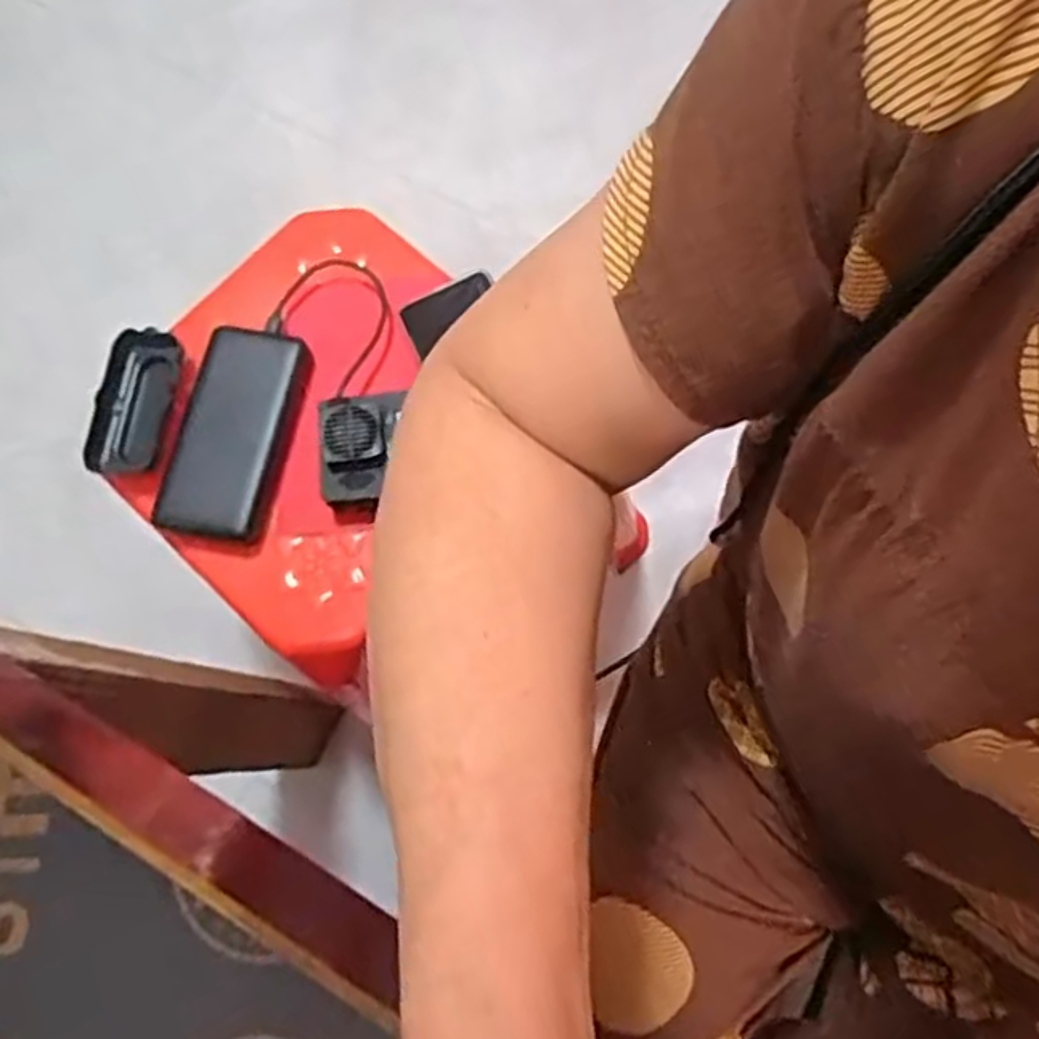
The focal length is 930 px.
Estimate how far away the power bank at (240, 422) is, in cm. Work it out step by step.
Edges: (265, 329), (201, 538)
True size ≈ 15.9 cm
Apparent size = √((265 − 201)² + (538 − 329)²) = 219 px
Depth = focal length × true size / apparent size = 930 × 15.9 / 219 = 67.5 cm
